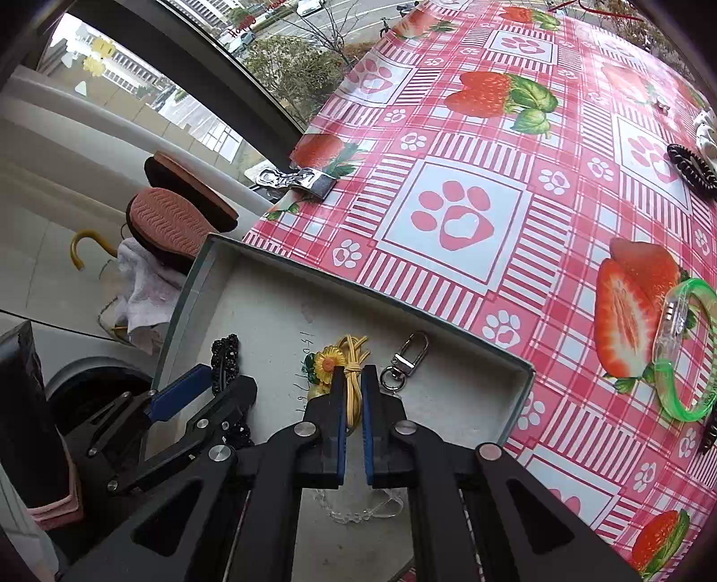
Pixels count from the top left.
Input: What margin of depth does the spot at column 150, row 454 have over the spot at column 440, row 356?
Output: approx. 57 millimeters
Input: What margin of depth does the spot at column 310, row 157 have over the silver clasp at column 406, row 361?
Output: approx. 74 millimeters
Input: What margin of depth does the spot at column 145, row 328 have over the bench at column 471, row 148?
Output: approx. 251 millimeters
